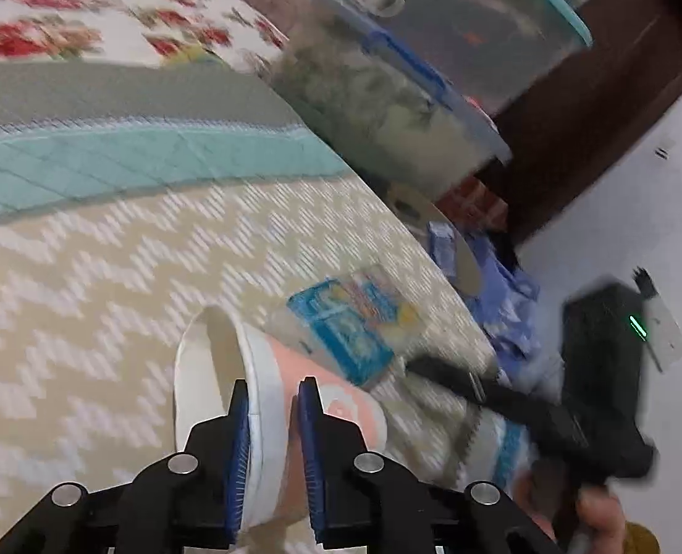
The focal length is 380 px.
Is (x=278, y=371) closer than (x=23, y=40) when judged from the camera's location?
Yes

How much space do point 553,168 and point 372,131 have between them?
1034 millimetres

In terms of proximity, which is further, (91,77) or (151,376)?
(91,77)

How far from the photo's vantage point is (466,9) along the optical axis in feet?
1.781

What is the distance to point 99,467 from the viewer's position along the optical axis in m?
0.112

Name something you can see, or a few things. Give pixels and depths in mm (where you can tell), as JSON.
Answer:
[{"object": "zigzag-patterned bedspread", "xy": [7, 351], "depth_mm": 110}, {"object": "white paper cup", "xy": [223, 375]}, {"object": "blue plastic bag", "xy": [501, 289], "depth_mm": 1045}, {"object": "floral quilt", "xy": [7, 11]}]

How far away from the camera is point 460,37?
0.581 m

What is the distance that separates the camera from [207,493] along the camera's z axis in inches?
2.61

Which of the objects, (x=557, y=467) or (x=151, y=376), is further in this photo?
(x=557, y=467)

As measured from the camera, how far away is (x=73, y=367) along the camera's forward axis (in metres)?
0.129

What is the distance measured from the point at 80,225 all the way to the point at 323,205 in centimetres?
24.5

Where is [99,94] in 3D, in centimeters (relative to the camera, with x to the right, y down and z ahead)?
(-21.2, -17.6, 26.8)

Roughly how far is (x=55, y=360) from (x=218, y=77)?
45.1 centimetres

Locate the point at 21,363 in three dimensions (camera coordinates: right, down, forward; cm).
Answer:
(-13.0, 3.4, 11.2)

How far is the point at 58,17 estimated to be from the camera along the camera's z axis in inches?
17.12

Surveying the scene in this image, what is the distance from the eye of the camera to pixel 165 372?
161 mm

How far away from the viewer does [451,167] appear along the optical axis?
66.5 centimetres

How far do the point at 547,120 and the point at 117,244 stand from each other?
5.257ft
